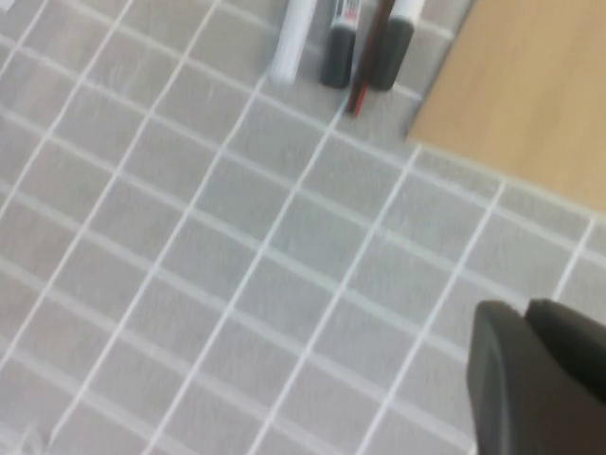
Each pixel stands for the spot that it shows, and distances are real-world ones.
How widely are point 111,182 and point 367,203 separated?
15.0cm

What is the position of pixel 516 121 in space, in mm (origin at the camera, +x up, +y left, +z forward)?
(60, -117, 306)

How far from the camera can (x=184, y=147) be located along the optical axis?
13.21 inches

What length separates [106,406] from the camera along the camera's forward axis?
1.038 feet

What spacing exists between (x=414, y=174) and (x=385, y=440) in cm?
14.1

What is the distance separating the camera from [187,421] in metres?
0.309

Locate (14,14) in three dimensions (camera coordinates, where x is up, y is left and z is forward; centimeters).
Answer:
(13.8, 17.7, 36.3)

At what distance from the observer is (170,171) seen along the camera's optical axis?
1.097ft

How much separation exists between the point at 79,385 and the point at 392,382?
172mm

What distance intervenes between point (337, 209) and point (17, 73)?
0.217m

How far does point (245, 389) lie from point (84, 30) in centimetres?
23.8

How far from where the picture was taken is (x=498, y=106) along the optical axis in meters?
0.309

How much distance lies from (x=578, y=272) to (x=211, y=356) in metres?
0.198

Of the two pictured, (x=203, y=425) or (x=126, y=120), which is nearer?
(x=203, y=425)

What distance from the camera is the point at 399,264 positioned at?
30.9 cm

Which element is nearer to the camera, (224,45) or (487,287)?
(487,287)

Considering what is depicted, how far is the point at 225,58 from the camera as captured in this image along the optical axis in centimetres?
34.1

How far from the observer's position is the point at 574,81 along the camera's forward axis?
30.4 centimetres

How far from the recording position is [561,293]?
29.7cm

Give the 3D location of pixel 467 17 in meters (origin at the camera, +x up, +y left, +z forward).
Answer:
(0.121, -0.096, 0.323)
